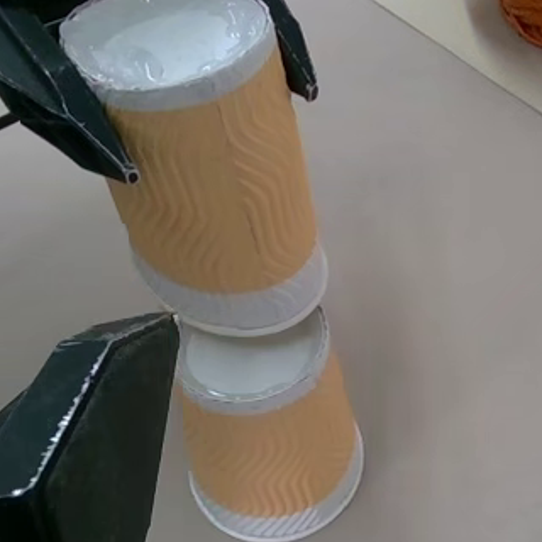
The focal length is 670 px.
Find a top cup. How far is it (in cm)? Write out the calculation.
Position in the image: (210, 153)
Opposite edges: (110, 189), (296, 126)
Apparent size = sqrt((296 - 110)**2 + (189 - 126)**2) = 196 px
Physical size ~ 5.1 cm
Depth = focal length * physical size / apparent size = 670 * 5.1 / 196 = 17.4 cm
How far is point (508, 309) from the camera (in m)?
0.322
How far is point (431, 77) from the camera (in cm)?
45.5
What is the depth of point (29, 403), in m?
0.067
